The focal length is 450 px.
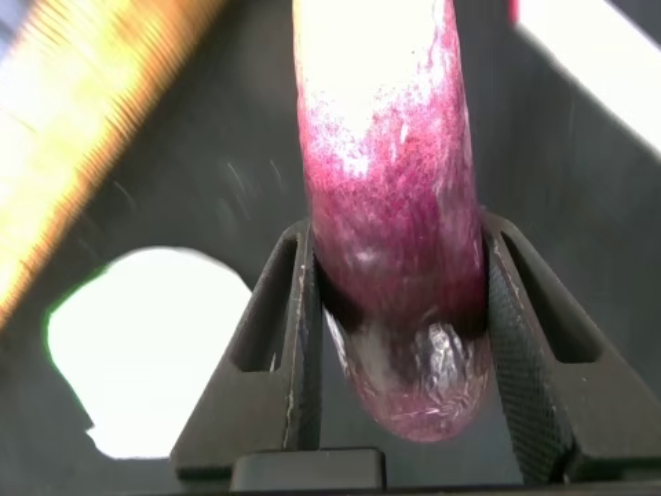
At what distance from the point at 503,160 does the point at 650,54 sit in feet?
0.263

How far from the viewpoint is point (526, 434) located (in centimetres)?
8.1

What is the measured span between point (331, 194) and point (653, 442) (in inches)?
2.77

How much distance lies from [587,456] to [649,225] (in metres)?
0.201

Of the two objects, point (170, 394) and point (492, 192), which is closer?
point (492, 192)

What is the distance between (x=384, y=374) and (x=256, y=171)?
14.8 cm

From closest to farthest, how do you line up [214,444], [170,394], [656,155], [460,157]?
[214,444]
[460,157]
[656,155]
[170,394]

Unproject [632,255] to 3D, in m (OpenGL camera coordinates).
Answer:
(0.155, -0.004, -0.216)

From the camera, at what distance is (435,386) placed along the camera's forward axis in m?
0.109

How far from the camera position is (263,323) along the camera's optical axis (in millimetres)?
91

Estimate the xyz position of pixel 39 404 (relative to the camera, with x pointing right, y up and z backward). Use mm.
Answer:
(-179, -96, -284)

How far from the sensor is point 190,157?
232mm

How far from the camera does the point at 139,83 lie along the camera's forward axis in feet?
0.683

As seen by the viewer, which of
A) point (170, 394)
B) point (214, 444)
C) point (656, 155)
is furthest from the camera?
point (170, 394)

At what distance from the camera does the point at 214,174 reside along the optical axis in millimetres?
233

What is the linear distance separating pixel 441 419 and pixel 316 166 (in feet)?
0.233

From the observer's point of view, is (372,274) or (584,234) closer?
(372,274)

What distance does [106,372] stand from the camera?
27.0 centimetres

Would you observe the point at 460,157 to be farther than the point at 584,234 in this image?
No

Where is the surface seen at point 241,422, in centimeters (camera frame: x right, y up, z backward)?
(-1.4, -2.7, -7.0)

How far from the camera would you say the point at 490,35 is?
0.198 m

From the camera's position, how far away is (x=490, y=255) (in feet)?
0.333

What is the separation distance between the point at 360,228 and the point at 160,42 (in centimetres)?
15.5
